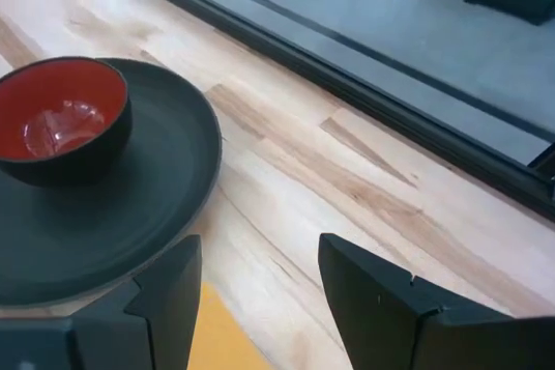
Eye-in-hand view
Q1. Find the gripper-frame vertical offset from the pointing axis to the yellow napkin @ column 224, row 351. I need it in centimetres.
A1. Offset is 10.7 cm down.

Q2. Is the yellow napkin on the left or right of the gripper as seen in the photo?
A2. Going by the photo, left.

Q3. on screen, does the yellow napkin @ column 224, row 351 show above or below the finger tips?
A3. The yellow napkin @ column 224, row 351 appears below the finger tips in the picture.

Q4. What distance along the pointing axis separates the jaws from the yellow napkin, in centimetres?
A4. 5.8 cm from the fingertips.

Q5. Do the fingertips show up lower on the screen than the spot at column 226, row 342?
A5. No.

